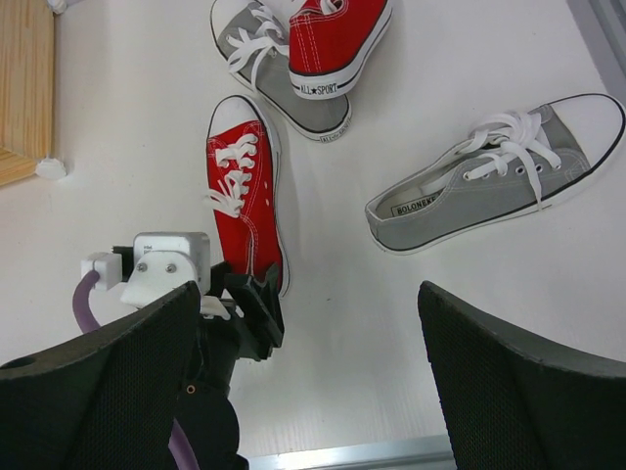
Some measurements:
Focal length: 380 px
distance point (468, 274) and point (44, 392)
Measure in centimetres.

36.8 centimetres

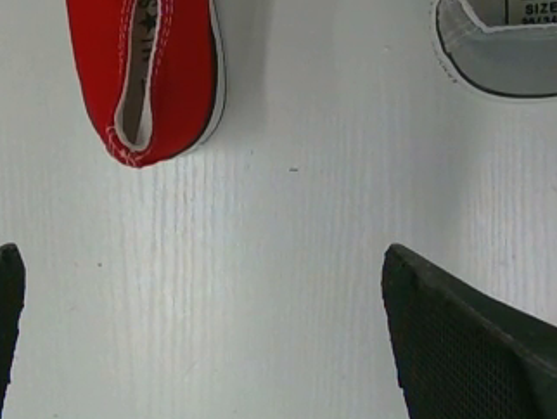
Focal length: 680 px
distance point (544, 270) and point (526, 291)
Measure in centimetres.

1.1 centimetres

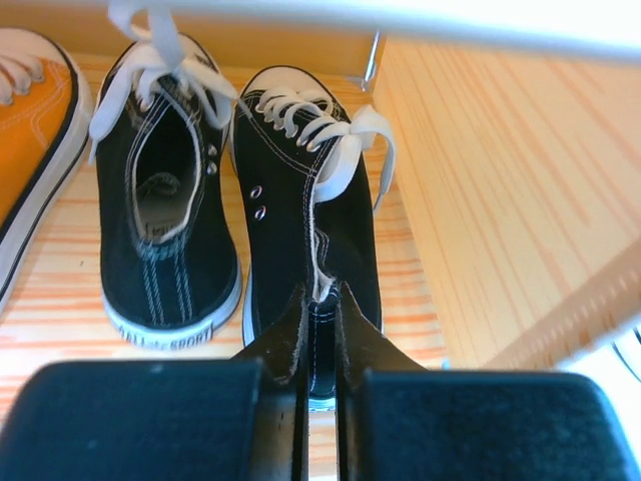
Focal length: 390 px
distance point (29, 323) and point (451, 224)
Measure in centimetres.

21.0 centimetres

